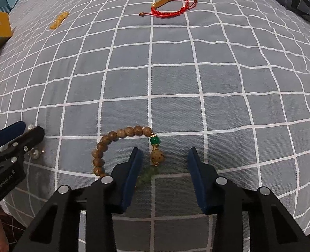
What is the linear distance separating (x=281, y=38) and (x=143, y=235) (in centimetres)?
31.4

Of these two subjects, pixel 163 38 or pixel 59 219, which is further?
pixel 163 38

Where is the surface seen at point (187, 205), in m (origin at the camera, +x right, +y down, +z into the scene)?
(0.025, 0.065, 0.107)

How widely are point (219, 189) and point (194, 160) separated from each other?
0.032 metres

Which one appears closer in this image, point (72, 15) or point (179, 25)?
point (179, 25)

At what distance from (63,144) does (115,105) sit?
70mm

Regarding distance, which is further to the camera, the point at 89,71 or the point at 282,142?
the point at 89,71

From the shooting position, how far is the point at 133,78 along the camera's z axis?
0.146 meters

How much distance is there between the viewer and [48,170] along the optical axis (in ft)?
0.405

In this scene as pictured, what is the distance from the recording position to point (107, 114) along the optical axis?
0.138m

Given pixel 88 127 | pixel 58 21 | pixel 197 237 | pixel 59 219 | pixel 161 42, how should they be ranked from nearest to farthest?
pixel 59 219, pixel 197 237, pixel 88 127, pixel 161 42, pixel 58 21

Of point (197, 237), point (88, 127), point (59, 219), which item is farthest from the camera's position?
point (88, 127)

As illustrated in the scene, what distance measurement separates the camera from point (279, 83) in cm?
12.5

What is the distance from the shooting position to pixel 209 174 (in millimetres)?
84

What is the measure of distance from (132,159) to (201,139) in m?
0.061

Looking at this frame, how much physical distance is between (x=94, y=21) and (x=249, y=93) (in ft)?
0.808

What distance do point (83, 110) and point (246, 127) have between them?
0.528 feet

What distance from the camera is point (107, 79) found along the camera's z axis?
14.9 cm

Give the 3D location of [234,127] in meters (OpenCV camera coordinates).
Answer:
(0.073, 0.002, 0.122)

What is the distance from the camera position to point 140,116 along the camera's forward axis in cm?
13.5

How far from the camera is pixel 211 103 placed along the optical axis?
0.132 meters

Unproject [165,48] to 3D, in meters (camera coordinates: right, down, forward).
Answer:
(0.011, -0.089, 0.154)

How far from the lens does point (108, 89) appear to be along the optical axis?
0.146 metres
